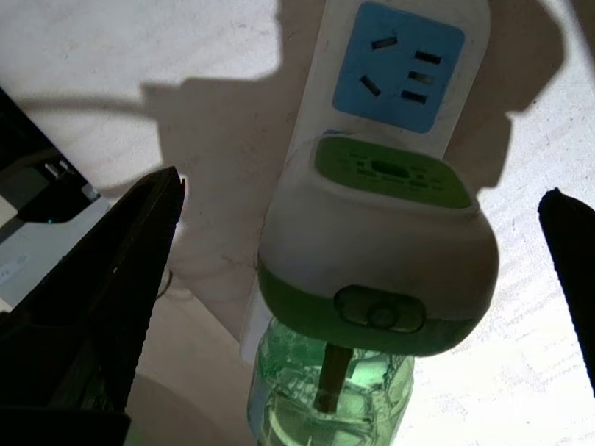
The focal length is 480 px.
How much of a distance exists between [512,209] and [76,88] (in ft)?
0.570

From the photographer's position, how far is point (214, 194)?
0.638 feet

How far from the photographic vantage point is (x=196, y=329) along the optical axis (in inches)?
48.93

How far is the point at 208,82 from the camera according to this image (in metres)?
0.174

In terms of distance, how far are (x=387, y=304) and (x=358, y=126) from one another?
87 mm

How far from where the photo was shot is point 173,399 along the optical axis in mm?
1358

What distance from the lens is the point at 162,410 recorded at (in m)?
1.381

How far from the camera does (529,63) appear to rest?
0.160 meters

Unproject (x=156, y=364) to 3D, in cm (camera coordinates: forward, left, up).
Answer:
(130.6, 38.0, -38.1)

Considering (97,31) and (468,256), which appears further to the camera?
(97,31)

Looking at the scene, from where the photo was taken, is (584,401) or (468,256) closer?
(468,256)

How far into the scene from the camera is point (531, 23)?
6.09 inches

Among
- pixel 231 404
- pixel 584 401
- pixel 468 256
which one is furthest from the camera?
pixel 231 404

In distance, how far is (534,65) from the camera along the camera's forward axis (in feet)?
0.526

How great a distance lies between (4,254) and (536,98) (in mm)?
939

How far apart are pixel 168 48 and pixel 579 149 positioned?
15.6 centimetres

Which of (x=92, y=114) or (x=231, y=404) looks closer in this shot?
(x=92, y=114)

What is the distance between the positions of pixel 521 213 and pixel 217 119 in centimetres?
12.4

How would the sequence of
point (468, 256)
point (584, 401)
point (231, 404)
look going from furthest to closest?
point (231, 404)
point (584, 401)
point (468, 256)

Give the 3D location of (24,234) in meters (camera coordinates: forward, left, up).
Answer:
(0.851, 0.476, -0.019)

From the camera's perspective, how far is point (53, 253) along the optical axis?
858 mm

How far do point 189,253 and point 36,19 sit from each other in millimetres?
103

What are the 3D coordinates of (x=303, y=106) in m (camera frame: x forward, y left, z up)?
(0.167, -0.002, 0.041)
